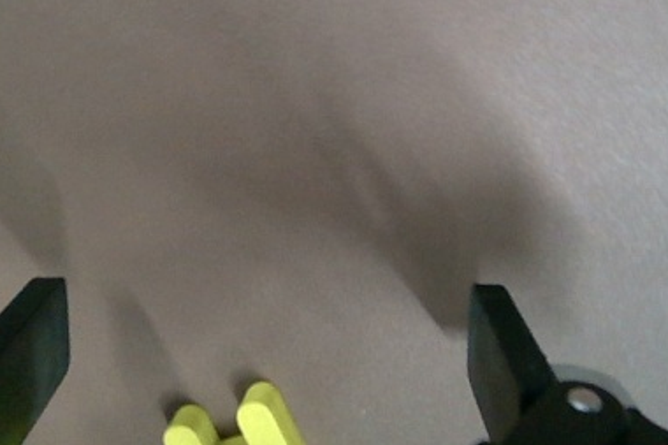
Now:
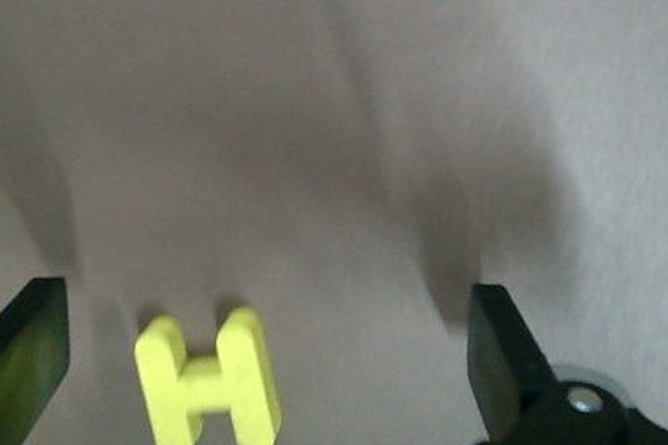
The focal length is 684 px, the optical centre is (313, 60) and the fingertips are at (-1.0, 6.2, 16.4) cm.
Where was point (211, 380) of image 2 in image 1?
out of view
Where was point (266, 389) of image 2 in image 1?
out of view
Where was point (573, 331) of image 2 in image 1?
[576, 337]
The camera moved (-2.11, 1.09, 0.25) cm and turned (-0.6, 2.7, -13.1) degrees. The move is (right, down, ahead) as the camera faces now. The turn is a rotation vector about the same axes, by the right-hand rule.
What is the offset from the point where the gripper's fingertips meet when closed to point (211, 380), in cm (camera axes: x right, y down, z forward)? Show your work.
Match in image 1: out of view, so can't triangulate
Depth by eye ≈ 15.6 cm
Right of the camera = (x − centre x) × depth ÷ focal length = (211 − 313) × 15.6 ÷ 684 = -2.3 cm
Down from the camera = (y − centre y) × depth ÷ focal length = (380 − 60) × 15.6 ÷ 684 = 7.3 cm
From the fingertips = (right, down, depth) − fingertips = (-2.3, 7.3, 15.6) − (-1.0, 6.2, 16.4) = (-1.3, 1.1, -0.8) cm
Would the fingertips close on that exact spot? maybe
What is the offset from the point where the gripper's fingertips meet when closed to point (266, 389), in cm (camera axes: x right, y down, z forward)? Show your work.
Match in image 1: out of view, so can't triangulate
Depth by eye ≈ 15.6 cm
Right of the camera = (x − centre x) × depth ÷ focal length = (266 − 313) × 15.6 ÷ 684 = -1.1 cm
Down from the camera = (y − centre y) × depth ÷ focal length = (389 − 60) × 15.6 ÷ 684 = 7.5 cm
From the fingertips = (right, down, depth) − fingertips = (-1.1, 7.5, 15.6) − (-1.0, 6.2, 16.4) = (-0.1, 1.3, -0.8) cm
Would the fingertips close on that exact spot? maybe
